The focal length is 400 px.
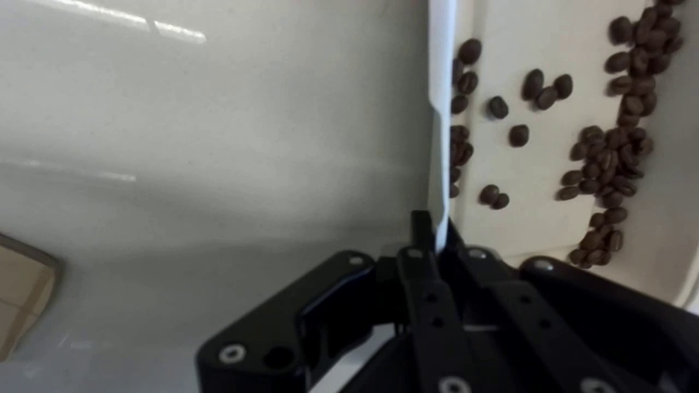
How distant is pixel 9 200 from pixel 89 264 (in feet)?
0.130

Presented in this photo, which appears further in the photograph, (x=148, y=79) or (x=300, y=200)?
(x=300, y=200)

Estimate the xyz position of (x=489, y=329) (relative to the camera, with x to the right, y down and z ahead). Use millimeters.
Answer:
(33, 32, 97)

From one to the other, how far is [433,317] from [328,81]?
0.369ft

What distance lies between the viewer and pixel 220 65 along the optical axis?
0.518 feet

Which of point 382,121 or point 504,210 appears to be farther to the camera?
point 504,210

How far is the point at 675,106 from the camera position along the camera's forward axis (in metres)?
0.189

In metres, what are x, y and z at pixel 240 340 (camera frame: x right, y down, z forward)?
(-0.025, 0.032, 0.088)

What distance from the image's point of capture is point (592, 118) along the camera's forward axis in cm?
19.6

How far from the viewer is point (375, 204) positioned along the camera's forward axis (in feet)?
0.646

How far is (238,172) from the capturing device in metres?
0.177

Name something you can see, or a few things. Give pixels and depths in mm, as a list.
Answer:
- container [538, 218]: 217 mm

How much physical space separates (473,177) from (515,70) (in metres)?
0.052

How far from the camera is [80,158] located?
0.162m

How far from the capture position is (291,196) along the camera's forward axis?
0.187m

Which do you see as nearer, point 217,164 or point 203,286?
point 217,164

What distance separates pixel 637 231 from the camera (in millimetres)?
217

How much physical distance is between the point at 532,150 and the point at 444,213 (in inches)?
3.17
